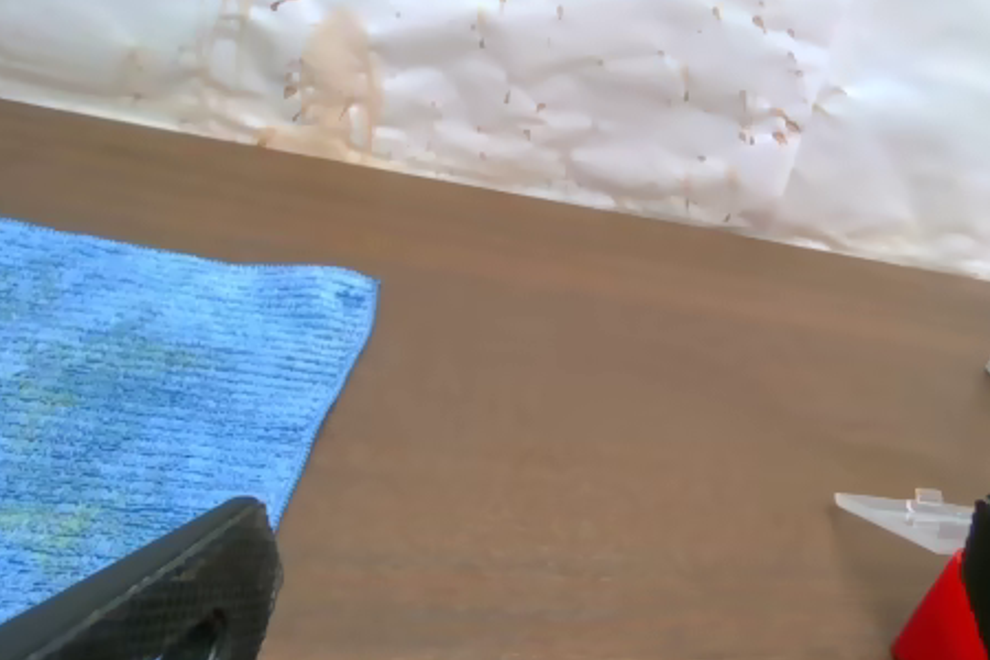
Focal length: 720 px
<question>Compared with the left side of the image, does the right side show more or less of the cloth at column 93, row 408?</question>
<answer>less</answer>
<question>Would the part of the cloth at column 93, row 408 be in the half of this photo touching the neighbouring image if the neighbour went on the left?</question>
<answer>yes</answer>
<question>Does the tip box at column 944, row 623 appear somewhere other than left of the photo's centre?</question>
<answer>yes</answer>
